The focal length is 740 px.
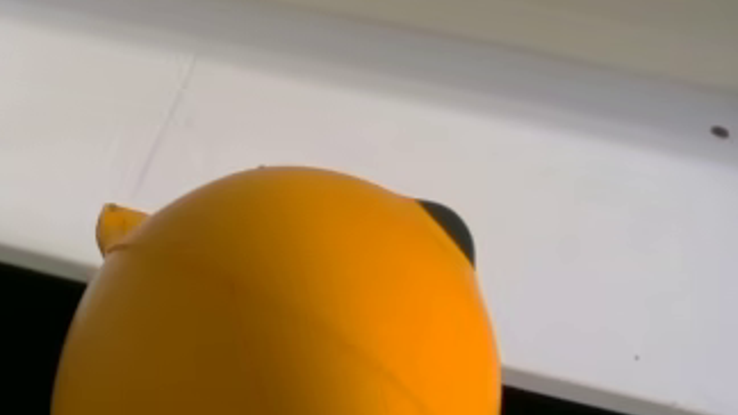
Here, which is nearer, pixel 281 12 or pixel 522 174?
pixel 522 174

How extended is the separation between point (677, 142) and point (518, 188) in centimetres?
9.1

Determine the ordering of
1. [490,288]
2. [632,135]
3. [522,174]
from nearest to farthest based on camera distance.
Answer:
[490,288] < [522,174] < [632,135]

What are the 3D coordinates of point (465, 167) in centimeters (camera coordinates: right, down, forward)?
(4.0, -1.7, 33.9)

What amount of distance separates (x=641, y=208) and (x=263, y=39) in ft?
0.628

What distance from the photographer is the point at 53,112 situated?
317mm

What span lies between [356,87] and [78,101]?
0.132 metres

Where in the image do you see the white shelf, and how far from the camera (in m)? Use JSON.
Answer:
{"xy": [461, 176], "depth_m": 0.335}

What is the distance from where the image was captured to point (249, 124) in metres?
0.334

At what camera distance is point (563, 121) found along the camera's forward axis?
14.78 inches

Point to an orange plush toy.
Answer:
(279, 402)

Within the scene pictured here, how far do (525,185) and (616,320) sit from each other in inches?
2.80

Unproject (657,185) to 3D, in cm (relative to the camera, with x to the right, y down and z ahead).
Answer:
(12.3, -0.9, 35.6)

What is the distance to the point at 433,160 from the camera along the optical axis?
0.339 metres

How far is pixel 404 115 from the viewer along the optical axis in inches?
14.02

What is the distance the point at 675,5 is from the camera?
385 mm

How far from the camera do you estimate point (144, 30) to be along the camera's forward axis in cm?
36.8

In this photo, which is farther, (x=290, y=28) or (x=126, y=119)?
(x=290, y=28)

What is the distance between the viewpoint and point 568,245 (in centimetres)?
32.0
